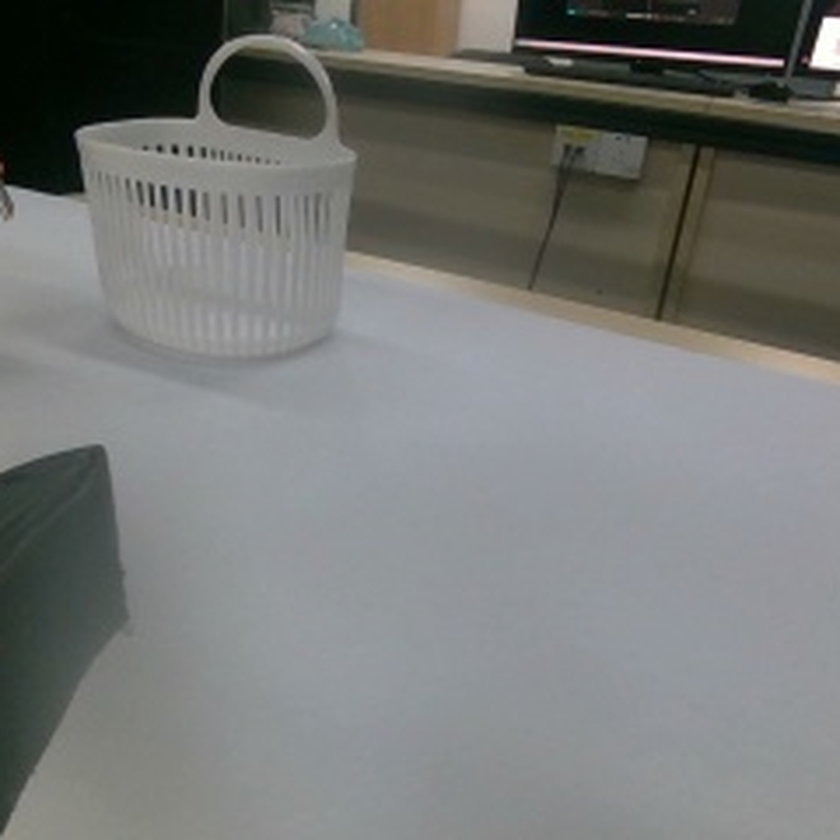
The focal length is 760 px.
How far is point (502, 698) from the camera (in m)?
0.199
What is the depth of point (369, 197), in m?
1.674
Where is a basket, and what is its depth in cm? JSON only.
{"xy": [215, 197], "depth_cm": 32.6}
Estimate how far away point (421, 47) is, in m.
2.080
